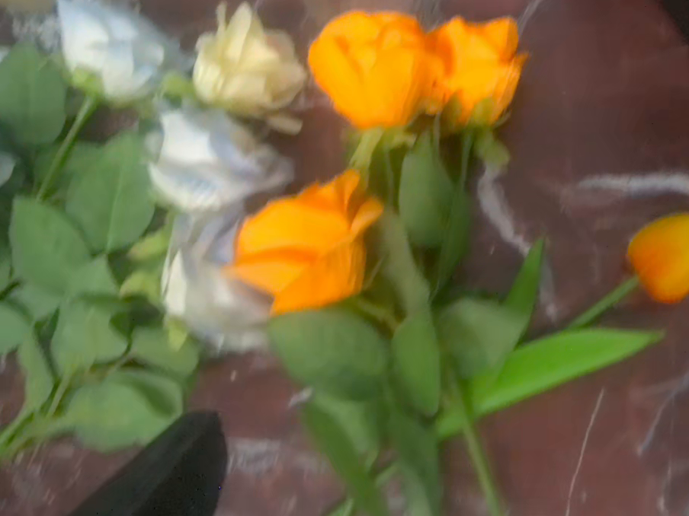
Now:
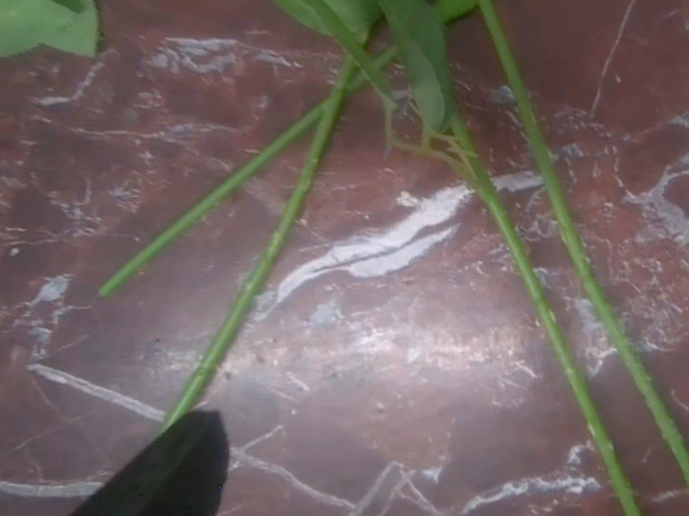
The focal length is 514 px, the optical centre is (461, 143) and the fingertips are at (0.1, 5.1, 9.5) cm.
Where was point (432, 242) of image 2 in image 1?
out of view
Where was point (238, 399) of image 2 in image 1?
out of view
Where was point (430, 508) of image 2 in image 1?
out of view
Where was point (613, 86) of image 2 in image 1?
[579, 502]
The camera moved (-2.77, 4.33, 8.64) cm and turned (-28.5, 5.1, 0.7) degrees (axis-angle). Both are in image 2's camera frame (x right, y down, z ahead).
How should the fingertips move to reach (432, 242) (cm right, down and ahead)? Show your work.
Same point in image 1: out of view, so can't triangulate
Depth: about 20.8 cm
Right of the camera: about -1.2 cm
Down from the camera: about 3.7 cm
From the fingertips = (right, down, depth) - fingertips = (-1.2, 3.7, 20.8) - (0.1, 5.1, 9.5) = (-1.3, -1.4, 11.3) cm
Between the fingers? no
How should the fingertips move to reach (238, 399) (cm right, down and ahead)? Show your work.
Same point in image 1: out of view, so can't triangulate
Depth: about 21.5 cm
Right of the camera: about -9.3 cm
Down from the camera: about 10.0 cm
From the fingertips = (right, down, depth) - fingertips = (-9.3, 10.0, 21.5) - (0.1, 5.1, 9.5) = (-9.4, 4.9, 12.0) cm
Between the fingers? no
